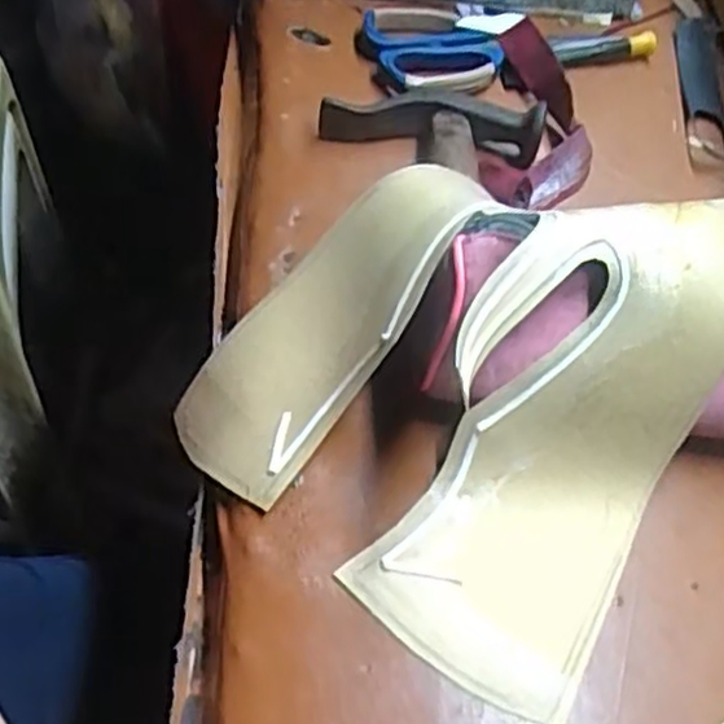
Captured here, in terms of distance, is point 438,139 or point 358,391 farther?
point 438,139

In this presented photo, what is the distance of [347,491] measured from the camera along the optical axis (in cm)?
35.5

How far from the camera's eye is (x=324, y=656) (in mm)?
315

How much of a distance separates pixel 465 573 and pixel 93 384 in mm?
866

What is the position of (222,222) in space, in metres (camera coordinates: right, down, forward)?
(-0.074, -0.074, 0.477)

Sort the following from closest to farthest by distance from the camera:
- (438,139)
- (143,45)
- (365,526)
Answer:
(365,526), (438,139), (143,45)

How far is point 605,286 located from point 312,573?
0.168 meters

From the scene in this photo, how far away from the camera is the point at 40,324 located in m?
1.097

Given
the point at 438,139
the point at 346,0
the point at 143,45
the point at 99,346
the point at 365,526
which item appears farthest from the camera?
the point at 99,346

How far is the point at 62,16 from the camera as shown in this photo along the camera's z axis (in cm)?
98.7

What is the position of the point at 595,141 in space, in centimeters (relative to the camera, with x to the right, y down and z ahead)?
(13.5, -12.6, 50.4)

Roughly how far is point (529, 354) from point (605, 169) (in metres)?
0.181

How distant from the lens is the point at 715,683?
319 millimetres

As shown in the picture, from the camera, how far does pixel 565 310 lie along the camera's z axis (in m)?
0.362

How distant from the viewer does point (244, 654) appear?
316 millimetres

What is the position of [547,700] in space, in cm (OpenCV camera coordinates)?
(6.8, 12.3, 30.7)

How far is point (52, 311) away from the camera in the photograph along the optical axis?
1101mm

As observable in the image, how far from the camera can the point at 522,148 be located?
0.490 metres

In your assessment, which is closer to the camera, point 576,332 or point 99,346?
point 576,332

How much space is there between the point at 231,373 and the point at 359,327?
0.211ft

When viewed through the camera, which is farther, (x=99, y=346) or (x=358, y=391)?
(x=99, y=346)

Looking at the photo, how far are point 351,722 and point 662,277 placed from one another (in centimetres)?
21.4

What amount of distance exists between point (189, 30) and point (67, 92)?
0.249m
